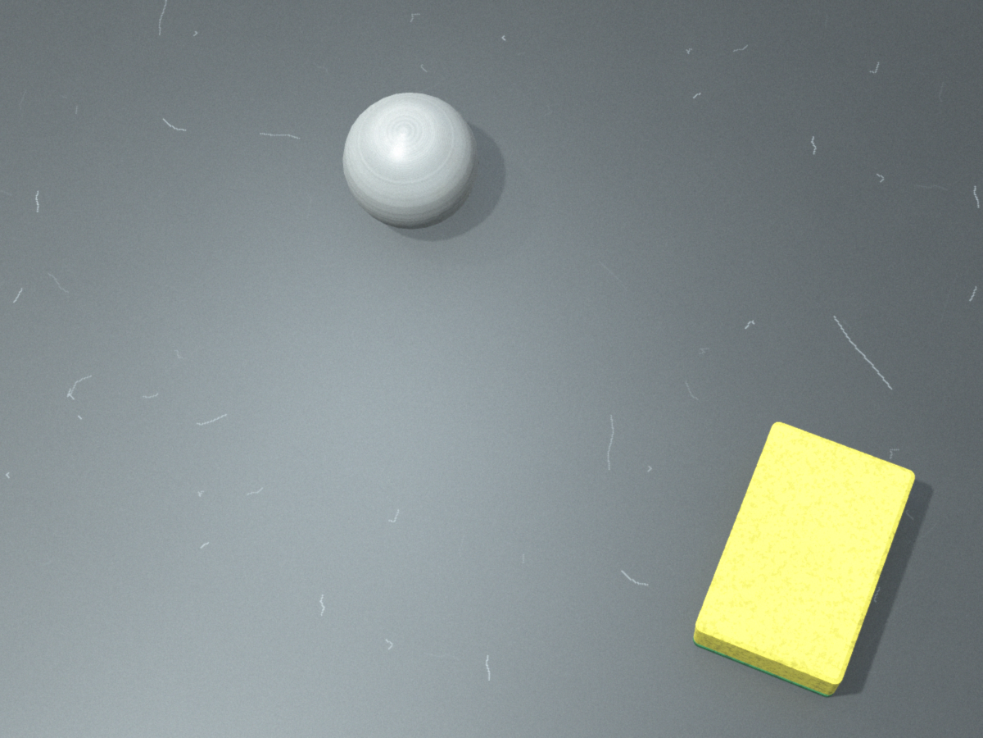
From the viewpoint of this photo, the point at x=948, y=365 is 36.1 inches away.
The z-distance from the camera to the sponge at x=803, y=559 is 33.5 inches.
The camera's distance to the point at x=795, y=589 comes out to 33.4 inches.
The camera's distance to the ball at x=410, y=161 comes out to 35.5 inches.
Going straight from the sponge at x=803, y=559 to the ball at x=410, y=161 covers 10.3 inches.
